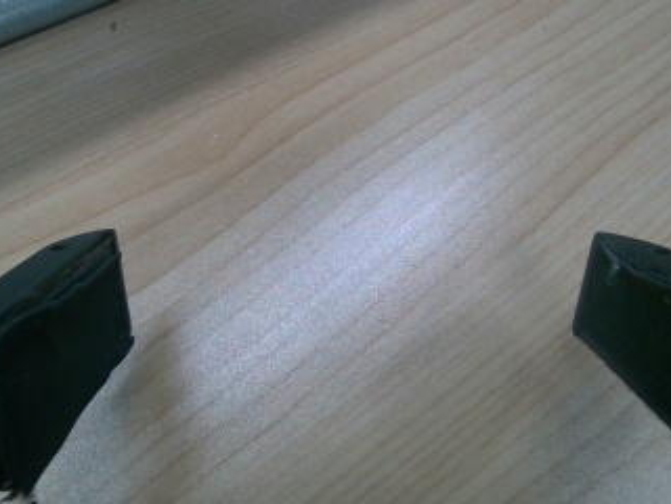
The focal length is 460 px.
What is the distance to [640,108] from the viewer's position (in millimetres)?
151

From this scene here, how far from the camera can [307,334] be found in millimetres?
108

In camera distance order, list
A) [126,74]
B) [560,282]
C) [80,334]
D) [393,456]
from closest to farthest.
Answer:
1. [80,334]
2. [393,456]
3. [560,282]
4. [126,74]

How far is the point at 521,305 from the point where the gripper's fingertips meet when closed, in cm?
4.0

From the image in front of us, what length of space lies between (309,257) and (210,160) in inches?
1.64

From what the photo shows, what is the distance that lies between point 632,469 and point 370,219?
0.082m

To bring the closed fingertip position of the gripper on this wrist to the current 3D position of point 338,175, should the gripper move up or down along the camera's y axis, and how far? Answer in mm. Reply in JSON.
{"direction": "up", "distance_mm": 28}

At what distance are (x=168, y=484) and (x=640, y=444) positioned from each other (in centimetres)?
10.3

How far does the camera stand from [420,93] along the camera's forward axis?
5.78 inches

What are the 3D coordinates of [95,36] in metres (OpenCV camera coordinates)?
(-0.081, -0.072, 0.149)

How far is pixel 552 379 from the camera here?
0.108 m

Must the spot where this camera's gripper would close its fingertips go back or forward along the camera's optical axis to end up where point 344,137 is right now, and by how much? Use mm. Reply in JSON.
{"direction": "forward", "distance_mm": 24}

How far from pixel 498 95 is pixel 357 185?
60mm

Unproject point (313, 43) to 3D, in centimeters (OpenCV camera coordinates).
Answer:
(-0.8, -7.1, 15.4)

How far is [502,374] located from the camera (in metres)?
0.107

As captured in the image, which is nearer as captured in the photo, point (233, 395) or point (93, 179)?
point (233, 395)

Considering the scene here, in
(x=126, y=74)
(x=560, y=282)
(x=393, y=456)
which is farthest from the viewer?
(x=126, y=74)

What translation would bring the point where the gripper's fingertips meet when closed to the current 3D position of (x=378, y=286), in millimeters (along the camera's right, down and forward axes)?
(4, 2, 2)

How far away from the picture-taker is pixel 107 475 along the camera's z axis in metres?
0.092

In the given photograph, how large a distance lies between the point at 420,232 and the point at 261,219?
0.141 feet

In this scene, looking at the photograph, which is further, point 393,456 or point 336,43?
point 336,43

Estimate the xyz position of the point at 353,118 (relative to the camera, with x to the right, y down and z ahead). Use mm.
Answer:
(5, -41, 140)

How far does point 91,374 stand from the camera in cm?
7.3

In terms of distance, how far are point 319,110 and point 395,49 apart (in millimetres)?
39

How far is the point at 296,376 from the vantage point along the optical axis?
0.340 feet

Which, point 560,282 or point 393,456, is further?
point 560,282

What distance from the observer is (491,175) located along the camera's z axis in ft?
0.439
